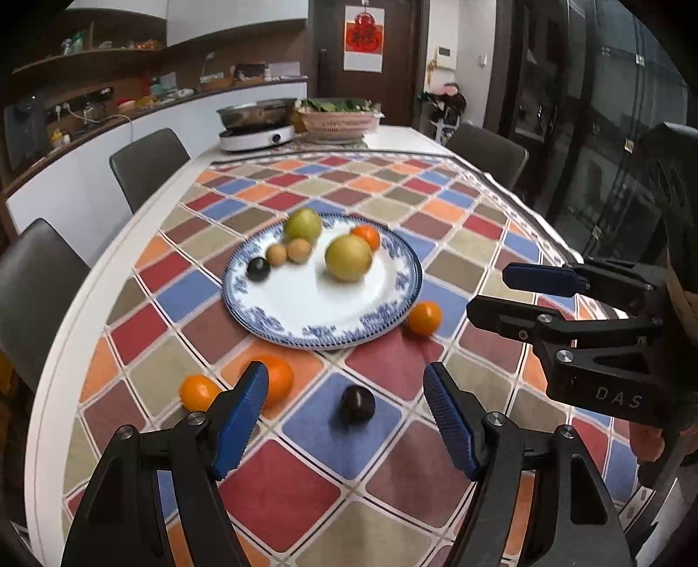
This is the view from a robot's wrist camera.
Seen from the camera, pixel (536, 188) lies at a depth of 130.3 cm.
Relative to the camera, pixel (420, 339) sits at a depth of 24.4 cm.
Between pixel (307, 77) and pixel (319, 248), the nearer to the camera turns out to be pixel (319, 248).
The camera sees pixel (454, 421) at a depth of 7.8 cm.
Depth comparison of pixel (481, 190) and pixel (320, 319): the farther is pixel (481, 190).
